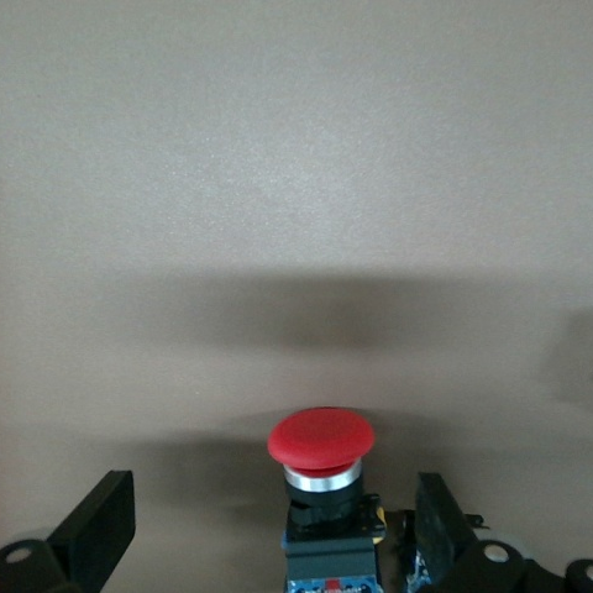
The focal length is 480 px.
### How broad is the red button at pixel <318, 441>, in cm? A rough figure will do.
About 4 centimetres

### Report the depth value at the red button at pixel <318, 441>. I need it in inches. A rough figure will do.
About 7 inches

